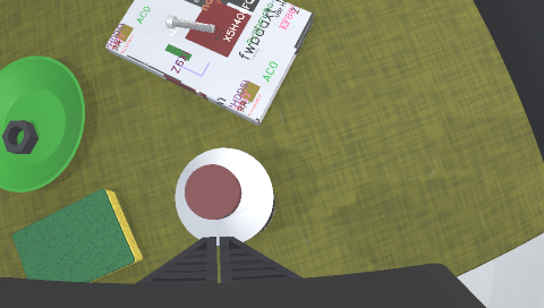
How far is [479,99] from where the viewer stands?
0.386 meters

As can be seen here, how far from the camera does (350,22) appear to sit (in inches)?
15.79

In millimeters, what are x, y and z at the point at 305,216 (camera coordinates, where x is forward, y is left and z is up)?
(374, -30, -55)

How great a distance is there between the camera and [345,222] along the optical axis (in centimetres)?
37.2

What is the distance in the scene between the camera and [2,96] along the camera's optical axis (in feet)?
1.272

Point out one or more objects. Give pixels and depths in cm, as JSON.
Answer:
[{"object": "nut", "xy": [14, 134], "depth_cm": 38.1}, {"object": "sponge", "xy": [78, 241], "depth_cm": 34.6}, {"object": "bottle", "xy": [223, 195], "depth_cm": 22.6}, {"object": "plate", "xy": [37, 104], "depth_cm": 39.2}, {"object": "bolt", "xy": [188, 24], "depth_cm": 37.8}, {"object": "book", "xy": [218, 58], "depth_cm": 38.1}]

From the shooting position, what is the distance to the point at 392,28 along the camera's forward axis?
0.399m

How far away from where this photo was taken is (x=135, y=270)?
369 millimetres

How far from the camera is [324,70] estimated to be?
15.51 inches

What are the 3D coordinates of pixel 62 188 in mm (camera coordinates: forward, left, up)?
(382, 204, -36)

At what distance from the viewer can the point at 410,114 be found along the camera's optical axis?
0.385 meters
